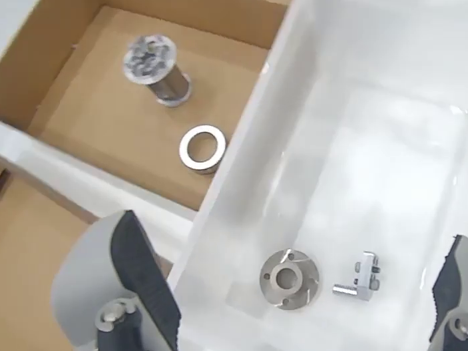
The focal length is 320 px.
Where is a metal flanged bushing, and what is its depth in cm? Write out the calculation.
Location: (287, 276)
Endpoints: (282, 250), (296, 308)
Apparent size = √((296 - 282)² + (308 - 250)²) = 60 px
Actual size ≈ 5.5 cm
Depth = focal length × actual size / apparent size = 320 × 5.5 / 60 = 29.3 cm
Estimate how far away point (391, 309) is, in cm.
28.4
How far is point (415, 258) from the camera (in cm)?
29.0
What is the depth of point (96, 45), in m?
0.380
